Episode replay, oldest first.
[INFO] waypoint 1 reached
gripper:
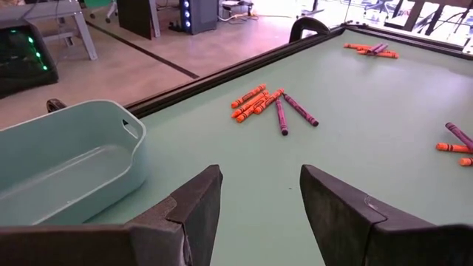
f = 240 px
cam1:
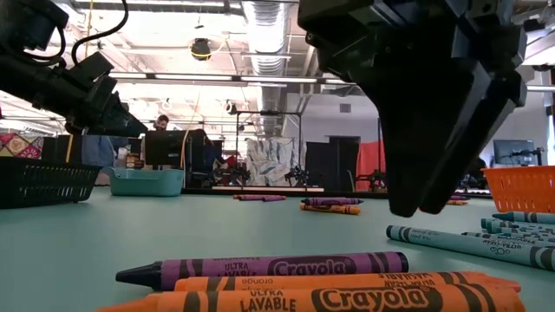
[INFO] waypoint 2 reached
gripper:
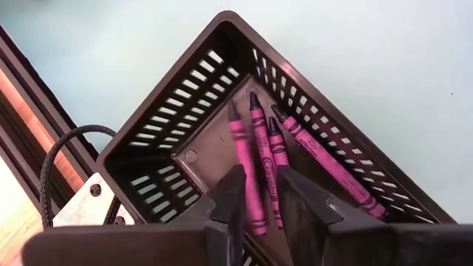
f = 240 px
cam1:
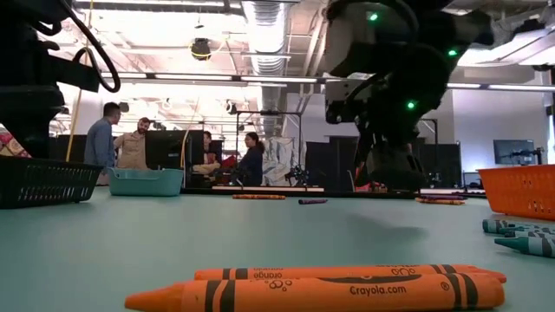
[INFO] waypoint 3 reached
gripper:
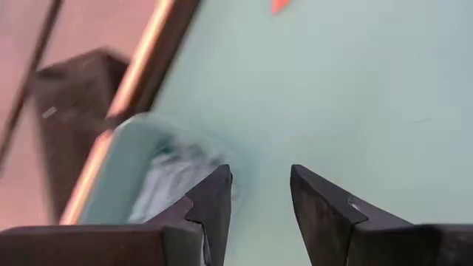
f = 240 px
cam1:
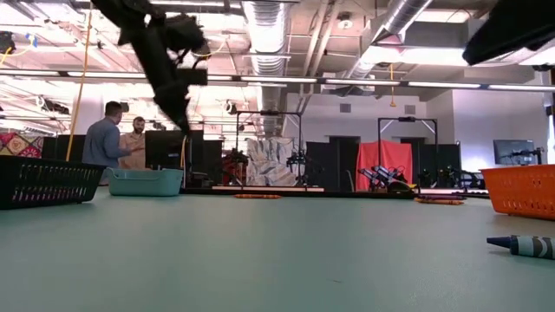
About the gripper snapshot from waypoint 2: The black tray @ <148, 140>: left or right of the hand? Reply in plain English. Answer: Horizontally, the black tray @ <148, 140> is offset from the gripper to the left.
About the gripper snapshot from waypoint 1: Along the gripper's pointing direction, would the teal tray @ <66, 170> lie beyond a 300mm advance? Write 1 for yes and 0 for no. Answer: 0
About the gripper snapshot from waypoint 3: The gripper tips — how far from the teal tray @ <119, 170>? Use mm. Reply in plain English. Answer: The distance separating the teal tray @ <119, 170> from the fingertips is 134mm.
